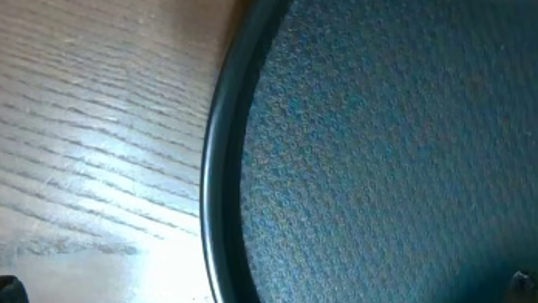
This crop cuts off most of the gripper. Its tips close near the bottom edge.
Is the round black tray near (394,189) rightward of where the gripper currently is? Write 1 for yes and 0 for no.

1

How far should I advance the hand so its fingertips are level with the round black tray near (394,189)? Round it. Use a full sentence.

Depth-wise, along the approach, the round black tray near (394,189) lies in front of the fingers by 12 centimeters.

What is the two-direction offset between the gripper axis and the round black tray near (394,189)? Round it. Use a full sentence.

To center the round black tray near (394,189) on the tool axis, the gripper moves 6 centimeters to the right and 5 centimeters down.

